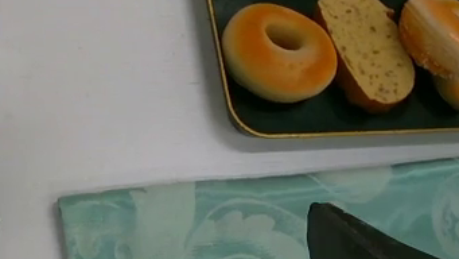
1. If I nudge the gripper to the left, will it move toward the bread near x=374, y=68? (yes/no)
No.
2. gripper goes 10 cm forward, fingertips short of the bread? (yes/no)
Yes.
